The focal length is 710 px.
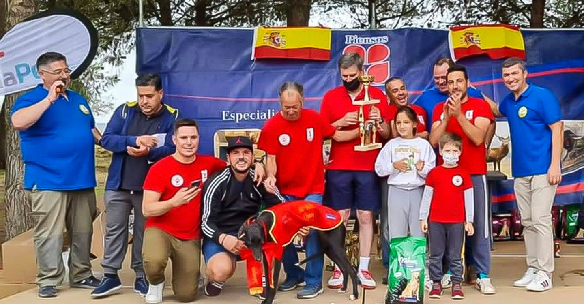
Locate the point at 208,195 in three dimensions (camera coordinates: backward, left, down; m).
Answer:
(-4.41, 0.52, 0.27)

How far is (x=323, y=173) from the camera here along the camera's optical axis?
15.4 ft

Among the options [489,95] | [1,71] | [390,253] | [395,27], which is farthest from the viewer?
[395,27]

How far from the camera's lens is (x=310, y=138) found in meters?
4.57

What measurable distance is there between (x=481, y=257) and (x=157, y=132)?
2287 mm

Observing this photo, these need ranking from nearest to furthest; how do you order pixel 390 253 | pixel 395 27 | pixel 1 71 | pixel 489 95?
pixel 390 253 < pixel 1 71 < pixel 489 95 < pixel 395 27

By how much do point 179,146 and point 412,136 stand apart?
4.87 ft

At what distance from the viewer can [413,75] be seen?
6512 mm

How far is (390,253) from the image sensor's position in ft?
14.2

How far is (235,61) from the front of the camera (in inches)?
255

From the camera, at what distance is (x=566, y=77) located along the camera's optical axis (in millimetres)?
6613

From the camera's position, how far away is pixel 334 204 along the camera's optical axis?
474 centimetres

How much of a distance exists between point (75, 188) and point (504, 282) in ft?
9.93

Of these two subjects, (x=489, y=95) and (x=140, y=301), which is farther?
(x=489, y=95)

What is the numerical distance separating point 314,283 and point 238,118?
7.69ft

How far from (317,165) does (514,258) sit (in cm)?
244

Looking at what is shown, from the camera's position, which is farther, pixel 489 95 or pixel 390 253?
pixel 489 95

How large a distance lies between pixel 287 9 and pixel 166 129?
13.5 ft

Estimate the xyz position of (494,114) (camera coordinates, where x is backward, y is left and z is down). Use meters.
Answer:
(-4.93, -1.41, -0.26)

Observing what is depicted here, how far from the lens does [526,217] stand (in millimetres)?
4688

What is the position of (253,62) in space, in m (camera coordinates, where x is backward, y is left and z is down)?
(-6.47, 0.35, -0.82)

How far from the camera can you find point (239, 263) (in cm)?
589

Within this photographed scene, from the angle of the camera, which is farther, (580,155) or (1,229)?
(1,229)
